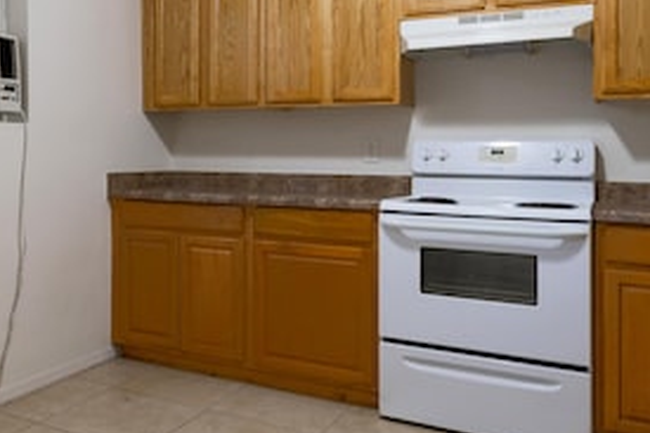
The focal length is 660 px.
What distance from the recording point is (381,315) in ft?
9.72

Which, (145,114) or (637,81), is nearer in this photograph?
(637,81)

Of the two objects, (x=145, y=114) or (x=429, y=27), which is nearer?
(x=429, y=27)

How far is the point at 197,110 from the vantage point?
379 centimetres

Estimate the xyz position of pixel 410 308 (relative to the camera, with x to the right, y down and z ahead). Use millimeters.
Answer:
(314, 366, 2908)

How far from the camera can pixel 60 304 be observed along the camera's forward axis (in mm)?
3110

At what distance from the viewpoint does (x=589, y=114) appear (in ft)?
10.7

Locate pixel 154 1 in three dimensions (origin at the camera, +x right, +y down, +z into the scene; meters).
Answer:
(-0.97, -1.23, 3.57)

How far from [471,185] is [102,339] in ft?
6.62

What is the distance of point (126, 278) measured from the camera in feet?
11.3

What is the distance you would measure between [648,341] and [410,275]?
0.83m

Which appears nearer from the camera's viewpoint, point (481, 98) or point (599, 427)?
point (599, 427)

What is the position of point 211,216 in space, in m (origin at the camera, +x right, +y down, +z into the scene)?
(-0.57, 0.00, 3.23)

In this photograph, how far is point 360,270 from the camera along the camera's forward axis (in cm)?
303

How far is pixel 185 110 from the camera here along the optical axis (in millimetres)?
3735

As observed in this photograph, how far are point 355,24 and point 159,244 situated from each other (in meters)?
1.47

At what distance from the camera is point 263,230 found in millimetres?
3157

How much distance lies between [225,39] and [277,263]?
4.04 ft

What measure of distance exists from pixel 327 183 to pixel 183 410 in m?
1.40

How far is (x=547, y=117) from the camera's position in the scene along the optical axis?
10.9ft

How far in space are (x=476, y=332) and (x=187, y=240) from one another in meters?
1.37
